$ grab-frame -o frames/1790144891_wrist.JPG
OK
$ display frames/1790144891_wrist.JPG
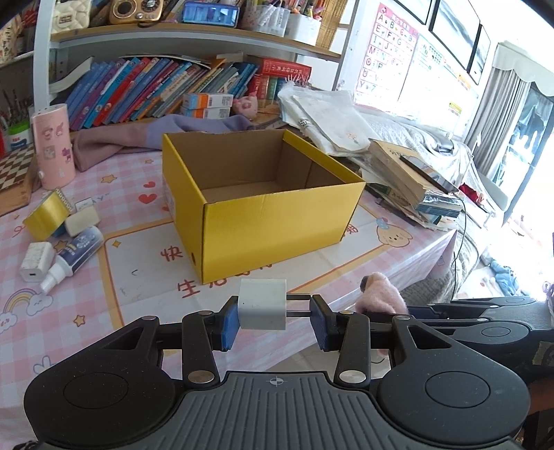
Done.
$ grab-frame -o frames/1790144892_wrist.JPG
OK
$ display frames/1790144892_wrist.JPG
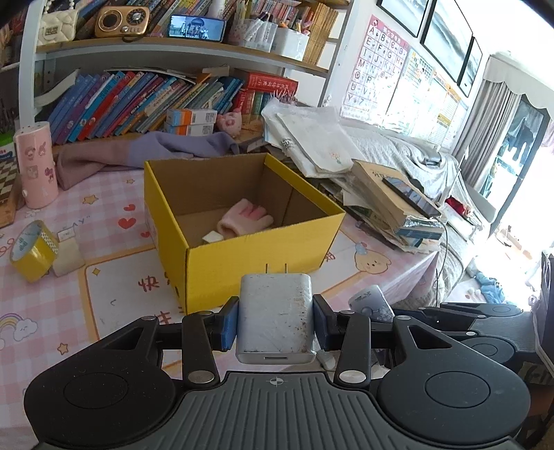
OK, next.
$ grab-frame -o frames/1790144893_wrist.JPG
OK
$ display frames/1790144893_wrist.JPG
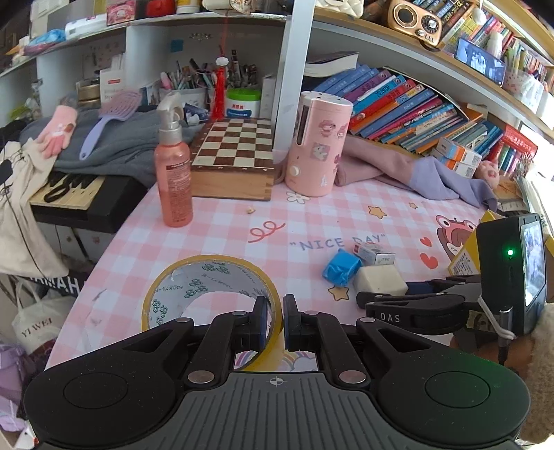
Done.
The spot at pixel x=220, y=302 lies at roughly 10 inches from the camera.
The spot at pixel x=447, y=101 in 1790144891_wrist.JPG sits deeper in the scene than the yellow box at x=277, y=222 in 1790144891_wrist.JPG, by 61 inches.
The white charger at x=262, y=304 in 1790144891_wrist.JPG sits 5 inches from the camera.
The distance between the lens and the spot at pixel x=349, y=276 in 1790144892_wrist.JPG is 18 inches.
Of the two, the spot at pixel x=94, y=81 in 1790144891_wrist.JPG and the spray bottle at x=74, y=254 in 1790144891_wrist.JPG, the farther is the spot at pixel x=94, y=81 in 1790144891_wrist.JPG.
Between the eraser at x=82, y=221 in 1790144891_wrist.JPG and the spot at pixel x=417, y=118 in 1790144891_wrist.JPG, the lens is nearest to the eraser at x=82, y=221 in 1790144891_wrist.JPG.
